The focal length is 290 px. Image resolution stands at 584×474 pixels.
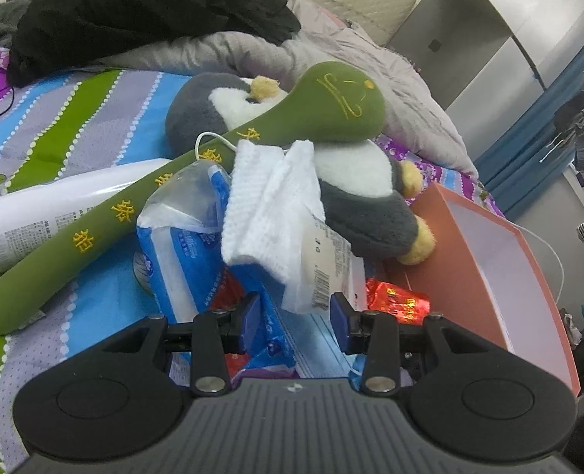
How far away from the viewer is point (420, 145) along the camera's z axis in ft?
1.983

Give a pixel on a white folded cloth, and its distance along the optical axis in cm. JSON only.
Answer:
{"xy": [274, 217], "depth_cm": 16.8}

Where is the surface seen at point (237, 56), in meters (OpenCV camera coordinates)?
(-0.085, -0.278, 0.377)

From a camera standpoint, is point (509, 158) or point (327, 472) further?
point (509, 158)

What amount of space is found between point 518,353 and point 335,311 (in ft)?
1.694

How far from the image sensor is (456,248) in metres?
0.272

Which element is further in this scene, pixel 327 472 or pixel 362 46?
pixel 362 46

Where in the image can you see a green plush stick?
(144,194)

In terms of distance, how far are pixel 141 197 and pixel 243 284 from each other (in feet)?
0.314

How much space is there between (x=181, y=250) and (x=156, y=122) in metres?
0.224

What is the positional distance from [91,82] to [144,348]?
1.310 feet

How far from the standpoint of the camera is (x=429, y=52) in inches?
64.10

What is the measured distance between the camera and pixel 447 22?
1.398 meters

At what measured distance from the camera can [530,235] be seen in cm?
174.3

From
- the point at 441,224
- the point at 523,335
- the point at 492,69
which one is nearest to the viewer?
the point at 441,224

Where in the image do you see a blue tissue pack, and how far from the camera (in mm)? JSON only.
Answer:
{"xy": [181, 255], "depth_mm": 173}

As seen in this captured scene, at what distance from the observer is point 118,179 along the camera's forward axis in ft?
0.631

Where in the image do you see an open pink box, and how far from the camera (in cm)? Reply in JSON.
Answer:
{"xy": [470, 259], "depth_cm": 25.3}

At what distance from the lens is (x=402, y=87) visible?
2.672ft

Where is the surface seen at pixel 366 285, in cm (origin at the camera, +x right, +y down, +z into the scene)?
(6.9, 4.5, 25.9)

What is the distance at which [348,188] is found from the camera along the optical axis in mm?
268

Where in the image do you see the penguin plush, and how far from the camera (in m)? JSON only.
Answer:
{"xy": [358, 198], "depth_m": 0.267}
